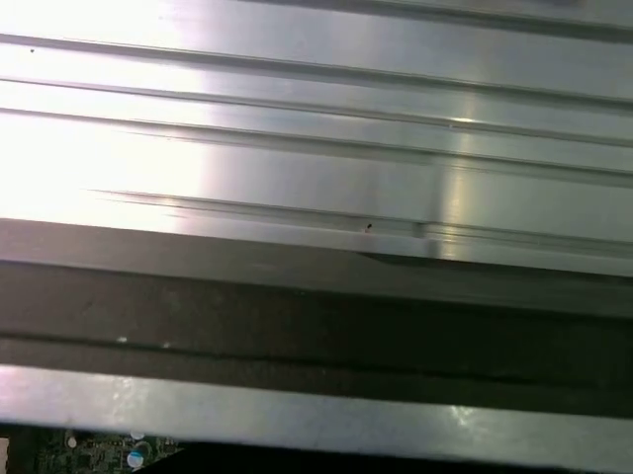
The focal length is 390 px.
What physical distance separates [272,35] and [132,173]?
10.6 centimetres

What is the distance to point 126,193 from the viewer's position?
21.0cm

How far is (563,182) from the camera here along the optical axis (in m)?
0.208

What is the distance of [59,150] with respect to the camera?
0.683ft

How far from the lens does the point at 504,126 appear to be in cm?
21.1

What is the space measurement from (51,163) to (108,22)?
0.081m

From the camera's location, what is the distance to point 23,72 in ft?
0.673

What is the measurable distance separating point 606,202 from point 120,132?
26.3 cm

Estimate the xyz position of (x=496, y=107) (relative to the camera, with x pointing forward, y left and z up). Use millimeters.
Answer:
(212, -98, 74)

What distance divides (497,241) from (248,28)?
17.5 cm

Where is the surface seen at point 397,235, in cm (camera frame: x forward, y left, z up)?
(21.0, -4.4, 0.4)

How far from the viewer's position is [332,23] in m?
0.209

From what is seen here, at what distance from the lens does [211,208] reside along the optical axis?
0.688 ft

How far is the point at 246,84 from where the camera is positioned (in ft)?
0.693

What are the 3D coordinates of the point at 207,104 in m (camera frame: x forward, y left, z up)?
(0.210, 0.058, 0.075)

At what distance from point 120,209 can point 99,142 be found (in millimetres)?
38

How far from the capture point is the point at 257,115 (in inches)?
8.34

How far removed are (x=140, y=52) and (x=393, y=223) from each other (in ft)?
0.535
